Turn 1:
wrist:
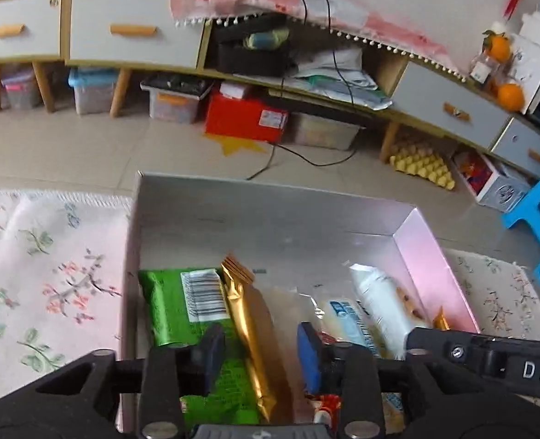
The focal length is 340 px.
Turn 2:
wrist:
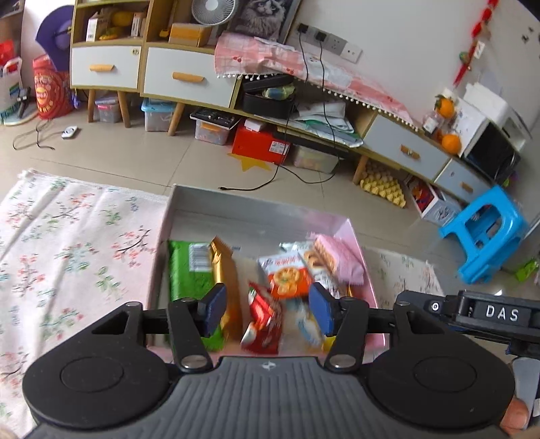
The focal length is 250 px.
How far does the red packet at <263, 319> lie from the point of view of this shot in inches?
8.3

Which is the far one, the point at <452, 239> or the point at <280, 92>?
point at <452, 239>

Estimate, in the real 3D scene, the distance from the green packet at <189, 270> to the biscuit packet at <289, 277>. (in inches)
4.0

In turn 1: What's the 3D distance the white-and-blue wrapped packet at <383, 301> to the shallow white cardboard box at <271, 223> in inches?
4.4

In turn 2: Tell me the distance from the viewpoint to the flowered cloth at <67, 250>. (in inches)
8.8

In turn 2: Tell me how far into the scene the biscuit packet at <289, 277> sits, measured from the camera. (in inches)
10.2

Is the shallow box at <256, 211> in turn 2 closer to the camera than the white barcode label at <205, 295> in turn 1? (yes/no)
No

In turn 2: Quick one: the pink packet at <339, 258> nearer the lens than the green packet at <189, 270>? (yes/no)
No

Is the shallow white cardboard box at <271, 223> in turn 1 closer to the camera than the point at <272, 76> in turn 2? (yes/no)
Yes

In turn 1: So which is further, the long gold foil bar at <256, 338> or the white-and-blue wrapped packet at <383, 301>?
white-and-blue wrapped packet

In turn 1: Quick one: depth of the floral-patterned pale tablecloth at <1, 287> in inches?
6.9

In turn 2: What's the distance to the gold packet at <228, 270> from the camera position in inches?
9.3

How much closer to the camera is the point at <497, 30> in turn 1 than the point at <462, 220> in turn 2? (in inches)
5.8

